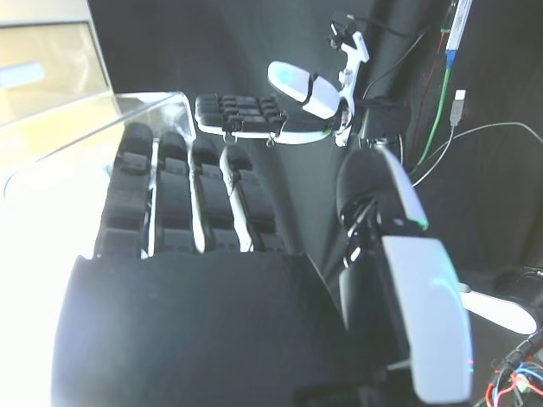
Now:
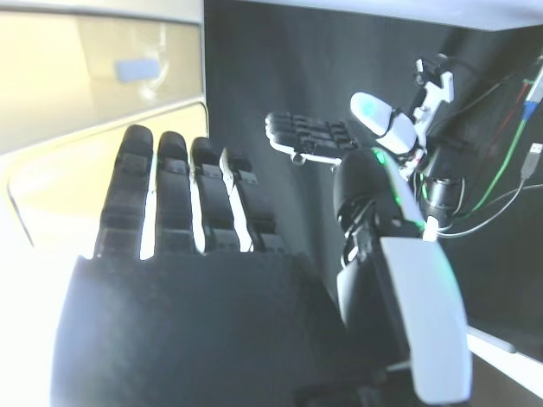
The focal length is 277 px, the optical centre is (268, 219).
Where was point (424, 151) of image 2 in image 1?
[351, 113]
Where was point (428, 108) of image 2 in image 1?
[350, 70]
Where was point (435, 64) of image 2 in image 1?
[343, 25]
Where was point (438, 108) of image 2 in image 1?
[359, 69]
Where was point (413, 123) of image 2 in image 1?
[337, 87]
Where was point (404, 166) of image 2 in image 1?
[338, 131]
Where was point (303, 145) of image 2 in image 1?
[230, 124]
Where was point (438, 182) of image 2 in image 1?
[378, 143]
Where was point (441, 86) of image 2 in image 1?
[355, 47]
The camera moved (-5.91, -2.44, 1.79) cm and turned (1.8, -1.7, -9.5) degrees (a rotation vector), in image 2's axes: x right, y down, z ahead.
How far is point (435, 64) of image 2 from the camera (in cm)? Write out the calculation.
Match in image 1: (343, 25)
Lens distortion: too large to triangulate
Estimated depth ≈ 32.8 cm
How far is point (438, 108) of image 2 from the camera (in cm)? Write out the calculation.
Match in image 1: (359, 69)
Lens distortion: too large to triangulate
Estimated depth ≈ 36.4 cm
